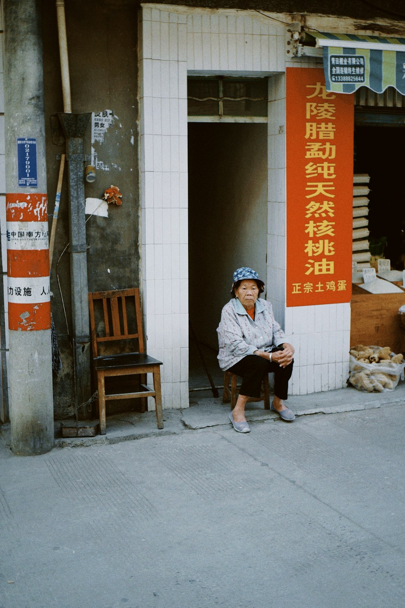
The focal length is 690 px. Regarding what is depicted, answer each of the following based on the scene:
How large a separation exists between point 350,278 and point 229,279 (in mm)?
1585

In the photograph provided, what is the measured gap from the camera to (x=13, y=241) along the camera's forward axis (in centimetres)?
516

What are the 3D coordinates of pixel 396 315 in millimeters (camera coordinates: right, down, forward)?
(2168, 128, 7699)

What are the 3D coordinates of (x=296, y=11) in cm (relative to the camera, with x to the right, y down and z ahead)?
(88, -273, 645)

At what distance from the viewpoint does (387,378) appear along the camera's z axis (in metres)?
7.08

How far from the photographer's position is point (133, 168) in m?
6.16

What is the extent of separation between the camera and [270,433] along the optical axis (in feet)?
19.6

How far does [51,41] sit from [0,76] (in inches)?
20.2

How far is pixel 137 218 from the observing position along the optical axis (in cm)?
623

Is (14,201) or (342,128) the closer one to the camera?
(14,201)

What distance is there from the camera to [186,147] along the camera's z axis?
6121 mm

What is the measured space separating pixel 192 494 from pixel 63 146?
3.09 meters

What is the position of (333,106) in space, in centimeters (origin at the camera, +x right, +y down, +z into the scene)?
(126, -190, 663)

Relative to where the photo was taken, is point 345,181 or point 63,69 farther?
point 345,181

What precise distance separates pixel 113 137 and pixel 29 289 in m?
1.69

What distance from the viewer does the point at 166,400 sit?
6.46 metres

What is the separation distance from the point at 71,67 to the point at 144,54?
25.3 inches

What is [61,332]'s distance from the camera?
6074 millimetres

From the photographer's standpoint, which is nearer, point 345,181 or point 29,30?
point 29,30

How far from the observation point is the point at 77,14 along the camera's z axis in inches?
227

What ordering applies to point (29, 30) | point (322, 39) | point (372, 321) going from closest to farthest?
point (29, 30) < point (322, 39) < point (372, 321)

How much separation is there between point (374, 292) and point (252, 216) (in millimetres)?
1627

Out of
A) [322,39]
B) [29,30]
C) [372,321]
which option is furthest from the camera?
[372,321]
